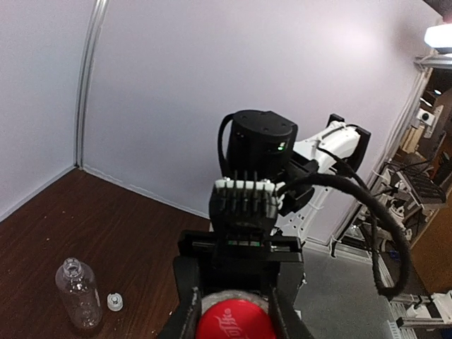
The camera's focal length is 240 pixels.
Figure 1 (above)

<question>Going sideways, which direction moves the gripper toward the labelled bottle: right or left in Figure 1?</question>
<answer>left</answer>
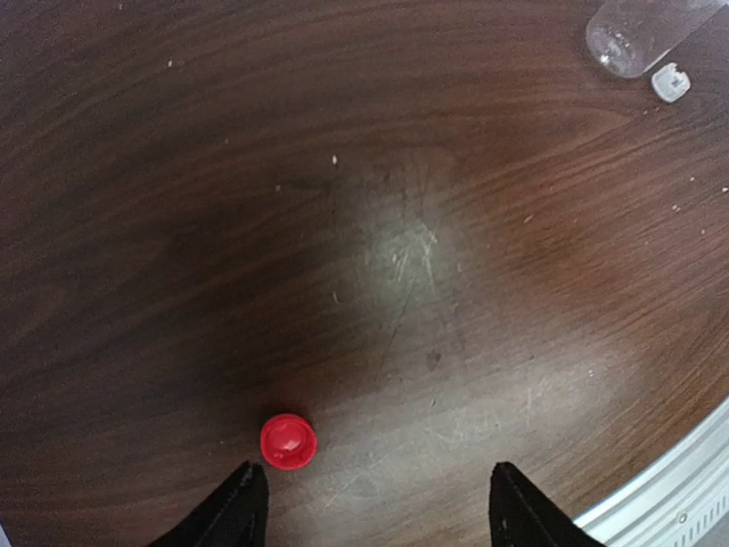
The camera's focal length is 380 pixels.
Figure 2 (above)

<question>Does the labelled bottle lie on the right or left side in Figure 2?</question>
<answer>right</answer>
